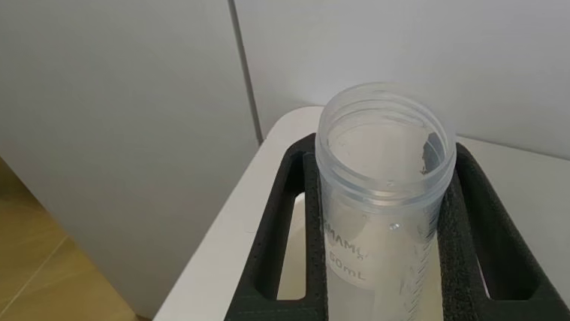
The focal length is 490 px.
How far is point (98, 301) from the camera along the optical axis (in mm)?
1175

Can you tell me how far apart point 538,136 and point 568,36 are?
74 millimetres

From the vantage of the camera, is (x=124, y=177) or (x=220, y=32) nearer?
(x=220, y=32)

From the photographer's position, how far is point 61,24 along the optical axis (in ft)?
1.435

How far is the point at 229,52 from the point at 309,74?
0.211ft

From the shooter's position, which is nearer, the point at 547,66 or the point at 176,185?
the point at 547,66

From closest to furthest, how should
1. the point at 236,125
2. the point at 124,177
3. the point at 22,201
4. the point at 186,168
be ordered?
the point at 236,125
the point at 186,168
the point at 124,177
the point at 22,201

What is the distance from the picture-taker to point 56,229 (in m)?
1.332

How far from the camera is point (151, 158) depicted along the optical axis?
1.801 feet

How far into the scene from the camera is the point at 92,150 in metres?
0.611

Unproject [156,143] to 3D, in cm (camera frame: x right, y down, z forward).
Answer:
(-13.1, -1.8, 51.9)

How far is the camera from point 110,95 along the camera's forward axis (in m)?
0.490

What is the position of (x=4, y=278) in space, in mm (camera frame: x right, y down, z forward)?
(-684, 290, 1252)

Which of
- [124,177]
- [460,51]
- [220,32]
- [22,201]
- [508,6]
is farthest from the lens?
[22,201]

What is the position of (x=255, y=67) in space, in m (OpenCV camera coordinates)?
(-0.020, -0.066, 0.352)

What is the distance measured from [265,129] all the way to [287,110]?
4.0 cm

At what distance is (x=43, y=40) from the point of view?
475mm

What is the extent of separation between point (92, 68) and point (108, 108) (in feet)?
0.188

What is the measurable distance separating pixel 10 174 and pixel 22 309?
470 millimetres

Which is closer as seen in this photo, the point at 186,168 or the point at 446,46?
the point at 446,46

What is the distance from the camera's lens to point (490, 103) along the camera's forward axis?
0.944 ft

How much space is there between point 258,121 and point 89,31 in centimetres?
16.5

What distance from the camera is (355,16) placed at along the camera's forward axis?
11.12 inches
